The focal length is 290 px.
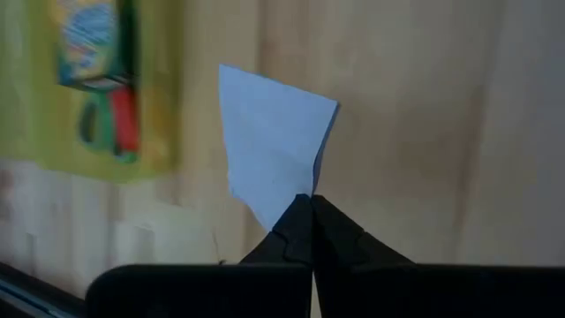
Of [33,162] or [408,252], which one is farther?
[33,162]

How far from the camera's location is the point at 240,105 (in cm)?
13.3

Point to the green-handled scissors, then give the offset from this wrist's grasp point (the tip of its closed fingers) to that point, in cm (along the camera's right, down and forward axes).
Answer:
(93, 126), offset (-17.2, -4.9, 13.0)

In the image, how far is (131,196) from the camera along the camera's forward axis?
0.24 meters

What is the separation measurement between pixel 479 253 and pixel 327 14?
0.17m

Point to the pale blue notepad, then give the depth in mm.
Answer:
(274, 145), 125 mm

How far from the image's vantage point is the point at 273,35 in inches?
7.30

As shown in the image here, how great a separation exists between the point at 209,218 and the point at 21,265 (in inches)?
10.59

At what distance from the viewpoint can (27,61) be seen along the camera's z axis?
254mm

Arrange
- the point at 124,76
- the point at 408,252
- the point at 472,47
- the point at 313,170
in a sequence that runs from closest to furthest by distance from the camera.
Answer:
1. the point at 313,170
2. the point at 472,47
3. the point at 408,252
4. the point at 124,76

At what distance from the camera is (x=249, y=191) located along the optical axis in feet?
0.47

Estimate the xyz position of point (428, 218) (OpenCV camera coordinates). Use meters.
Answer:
(0.084, 0.033, 0.167)

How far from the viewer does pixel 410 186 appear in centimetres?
16.8

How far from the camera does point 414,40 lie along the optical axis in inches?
6.21

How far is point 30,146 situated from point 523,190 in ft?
1.29

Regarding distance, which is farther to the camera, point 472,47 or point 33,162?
point 33,162

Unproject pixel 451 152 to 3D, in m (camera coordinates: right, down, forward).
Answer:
(0.093, -0.005, 0.158)

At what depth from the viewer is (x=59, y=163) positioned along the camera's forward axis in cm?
25.7

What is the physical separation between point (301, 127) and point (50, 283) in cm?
35.2
